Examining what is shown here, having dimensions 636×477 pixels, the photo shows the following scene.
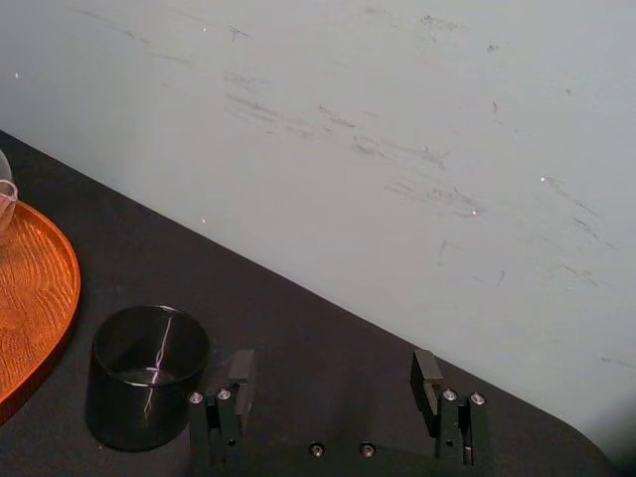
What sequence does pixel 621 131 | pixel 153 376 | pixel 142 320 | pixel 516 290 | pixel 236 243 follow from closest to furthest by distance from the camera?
pixel 142 320 → pixel 153 376 → pixel 621 131 → pixel 516 290 → pixel 236 243

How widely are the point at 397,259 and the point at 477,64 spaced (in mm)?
192

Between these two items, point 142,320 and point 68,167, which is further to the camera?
point 68,167

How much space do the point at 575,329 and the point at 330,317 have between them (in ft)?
0.784

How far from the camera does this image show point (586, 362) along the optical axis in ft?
1.257

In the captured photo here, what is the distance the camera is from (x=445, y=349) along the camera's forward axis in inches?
16.57

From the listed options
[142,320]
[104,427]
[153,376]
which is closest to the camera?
[104,427]

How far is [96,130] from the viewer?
0.464m

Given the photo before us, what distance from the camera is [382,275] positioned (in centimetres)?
41.3

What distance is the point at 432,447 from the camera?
0.306 metres

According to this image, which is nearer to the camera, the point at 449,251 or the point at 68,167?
the point at 449,251

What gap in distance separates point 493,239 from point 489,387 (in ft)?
0.501

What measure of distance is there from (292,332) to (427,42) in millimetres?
282

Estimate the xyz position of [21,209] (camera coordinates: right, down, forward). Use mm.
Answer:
(-273, -32, 354)

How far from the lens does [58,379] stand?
0.248 metres

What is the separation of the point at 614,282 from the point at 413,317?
0.185 metres

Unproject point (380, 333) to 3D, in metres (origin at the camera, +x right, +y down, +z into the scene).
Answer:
(0.063, 0.093, 0.411)

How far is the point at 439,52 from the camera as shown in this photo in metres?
0.329

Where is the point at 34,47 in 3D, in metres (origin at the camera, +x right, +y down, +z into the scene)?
(-0.335, -0.231, 0.454)

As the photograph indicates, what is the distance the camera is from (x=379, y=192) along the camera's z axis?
0.385m

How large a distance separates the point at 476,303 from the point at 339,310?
141 mm

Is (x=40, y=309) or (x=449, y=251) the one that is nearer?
(x=40, y=309)

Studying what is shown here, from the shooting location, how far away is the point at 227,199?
439 millimetres
